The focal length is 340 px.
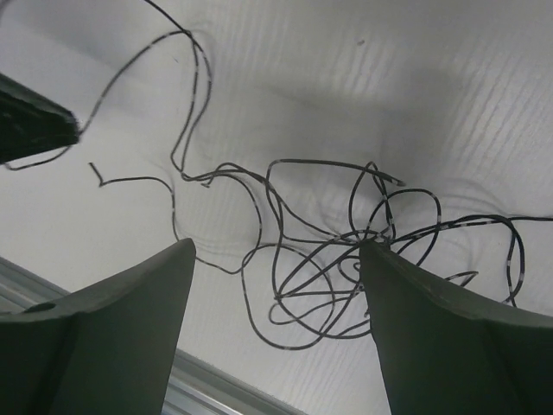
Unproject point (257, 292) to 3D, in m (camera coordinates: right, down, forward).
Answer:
(-0.014, 0.055, 0.230)

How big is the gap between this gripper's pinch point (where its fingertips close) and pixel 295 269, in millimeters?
67

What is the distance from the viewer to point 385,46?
15.0cm

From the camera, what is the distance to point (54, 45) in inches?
8.10

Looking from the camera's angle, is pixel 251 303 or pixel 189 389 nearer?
pixel 251 303

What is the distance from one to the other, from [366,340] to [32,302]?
1.041 feet

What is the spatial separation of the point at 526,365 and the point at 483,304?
0.089 feet

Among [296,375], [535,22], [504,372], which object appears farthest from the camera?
[296,375]

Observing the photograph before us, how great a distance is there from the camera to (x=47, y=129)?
14.6 centimetres

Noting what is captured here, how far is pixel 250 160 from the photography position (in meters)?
0.193

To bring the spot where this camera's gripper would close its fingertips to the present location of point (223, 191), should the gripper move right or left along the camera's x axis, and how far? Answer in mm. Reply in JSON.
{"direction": "left", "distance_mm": 32}

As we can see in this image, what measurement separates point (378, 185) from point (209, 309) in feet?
0.509

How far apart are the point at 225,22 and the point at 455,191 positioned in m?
0.142

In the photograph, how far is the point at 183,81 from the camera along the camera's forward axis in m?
0.188

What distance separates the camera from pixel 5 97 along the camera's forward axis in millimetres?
131

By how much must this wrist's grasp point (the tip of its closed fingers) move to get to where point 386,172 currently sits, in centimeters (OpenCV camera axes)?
(5.7, -3.8, 2.2)

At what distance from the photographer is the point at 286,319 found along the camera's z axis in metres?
0.231

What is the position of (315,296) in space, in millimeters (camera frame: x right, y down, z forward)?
(24, 54, 215)

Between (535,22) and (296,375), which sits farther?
(296,375)

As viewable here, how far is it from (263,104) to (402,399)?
0.475 feet

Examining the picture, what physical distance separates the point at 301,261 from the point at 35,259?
25.0 cm

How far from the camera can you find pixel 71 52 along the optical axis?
0.204m

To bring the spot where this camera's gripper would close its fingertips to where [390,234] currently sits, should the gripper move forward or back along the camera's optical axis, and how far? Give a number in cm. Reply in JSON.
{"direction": "forward", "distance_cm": 3.3}

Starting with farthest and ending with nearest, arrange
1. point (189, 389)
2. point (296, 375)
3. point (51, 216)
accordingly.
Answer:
point (189, 389)
point (51, 216)
point (296, 375)

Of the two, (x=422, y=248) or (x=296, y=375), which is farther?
(x=296, y=375)

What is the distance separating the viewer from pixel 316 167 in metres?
0.182

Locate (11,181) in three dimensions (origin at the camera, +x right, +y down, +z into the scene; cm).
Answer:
(-21.4, -2.4, 26.9)
